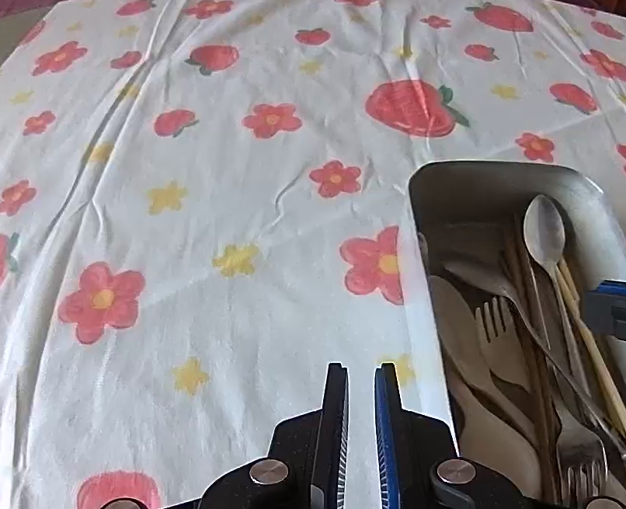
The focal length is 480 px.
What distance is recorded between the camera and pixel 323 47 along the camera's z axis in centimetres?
43.1

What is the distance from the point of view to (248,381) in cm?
23.7

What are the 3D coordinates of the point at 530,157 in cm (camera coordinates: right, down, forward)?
(16.7, -7.6, 33.9)

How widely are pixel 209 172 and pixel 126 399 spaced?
0.167 metres

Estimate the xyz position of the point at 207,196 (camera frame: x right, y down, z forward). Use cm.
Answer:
(-7.1, -3.8, 31.3)

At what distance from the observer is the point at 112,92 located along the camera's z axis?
1.297 feet

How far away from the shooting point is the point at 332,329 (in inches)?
10.02

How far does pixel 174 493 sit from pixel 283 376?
0.082 metres

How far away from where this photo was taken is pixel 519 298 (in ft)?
0.847

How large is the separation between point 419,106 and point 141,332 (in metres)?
0.274

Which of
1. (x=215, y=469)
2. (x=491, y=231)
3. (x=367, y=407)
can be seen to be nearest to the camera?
(x=215, y=469)

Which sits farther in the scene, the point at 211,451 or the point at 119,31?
the point at 119,31

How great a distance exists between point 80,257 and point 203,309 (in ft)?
0.318

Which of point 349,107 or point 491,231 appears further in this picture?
point 349,107

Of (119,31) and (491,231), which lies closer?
(491,231)

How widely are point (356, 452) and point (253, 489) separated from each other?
15.4 centimetres

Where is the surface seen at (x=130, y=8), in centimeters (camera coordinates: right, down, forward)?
(-23.5, -30.6, 51.2)

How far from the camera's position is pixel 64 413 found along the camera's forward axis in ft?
0.733

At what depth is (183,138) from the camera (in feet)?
1.151

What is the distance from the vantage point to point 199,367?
241 millimetres

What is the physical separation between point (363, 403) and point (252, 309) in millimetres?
80

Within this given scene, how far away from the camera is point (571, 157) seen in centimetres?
34.2

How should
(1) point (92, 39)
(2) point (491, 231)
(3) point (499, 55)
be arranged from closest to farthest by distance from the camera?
(2) point (491, 231) < (3) point (499, 55) < (1) point (92, 39)
